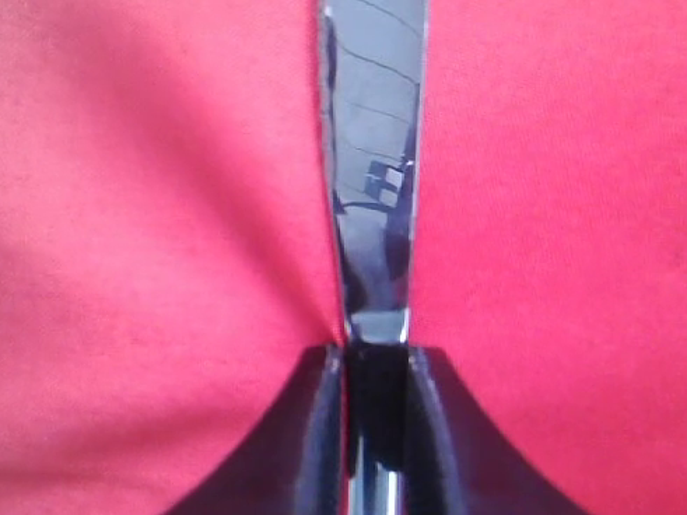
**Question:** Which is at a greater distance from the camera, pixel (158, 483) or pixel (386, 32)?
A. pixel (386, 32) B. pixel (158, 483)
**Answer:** B

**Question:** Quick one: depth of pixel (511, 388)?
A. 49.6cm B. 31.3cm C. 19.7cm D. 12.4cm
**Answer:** D

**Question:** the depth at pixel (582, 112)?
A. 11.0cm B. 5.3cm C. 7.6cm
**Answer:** A

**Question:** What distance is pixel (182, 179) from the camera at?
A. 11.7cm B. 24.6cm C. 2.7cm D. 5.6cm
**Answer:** A

